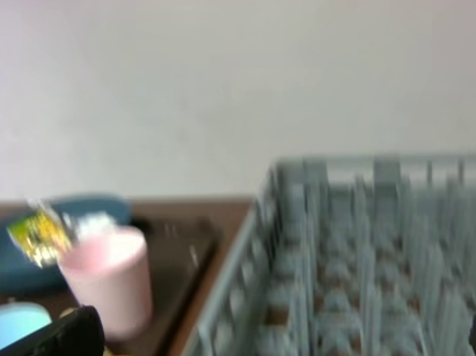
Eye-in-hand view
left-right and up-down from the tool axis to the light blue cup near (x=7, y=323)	left by 0.206 meters, then down by 0.129 meters
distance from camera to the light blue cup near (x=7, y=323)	0.280 meters
